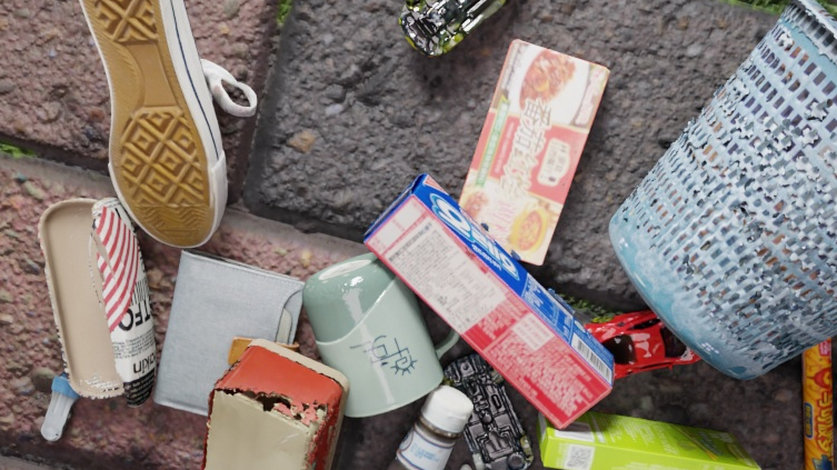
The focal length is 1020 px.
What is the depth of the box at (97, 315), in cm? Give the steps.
Endpoints: (93, 198), (130, 405)
True span: about 16.3 cm
Span in the image = sqrt((130 - 93)^2 + (405 - 198)^2) = 210 px
Distance from the camera = focal length * true span / span in the image = 1020 * 16.3 / 210 = 79.2 cm
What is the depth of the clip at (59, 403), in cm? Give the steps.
Endpoints: (66, 374), (50, 442)
True span: about 5.8 cm
Span in the image = sqrt((66 - 50)^2 + (442 - 374)^2) = 70 px
Distance from the camera = focal length * true span / span in the image = 1020 * 5.8 / 70 = 84.5 cm
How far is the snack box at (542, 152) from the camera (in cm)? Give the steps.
Endpoints: (571, 55), (504, 248)
True span: about 15.2 cm
Span in the image = sqrt((571 - 504)^2 + (248 - 55)^2) = 204 px
Distance from the camera = focal length * true span / span in the image = 1020 * 15.2 / 204 = 76.0 cm
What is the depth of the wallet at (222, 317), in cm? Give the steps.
Endpoints: (237, 262), (202, 415)
True span: about 12.5 cm
Span in the image = sqrt((237 - 202)^2 + (415 - 262)^2) = 157 px
Distance from the camera = focal length * true span / span in the image = 1020 * 12.5 / 157 = 81.2 cm
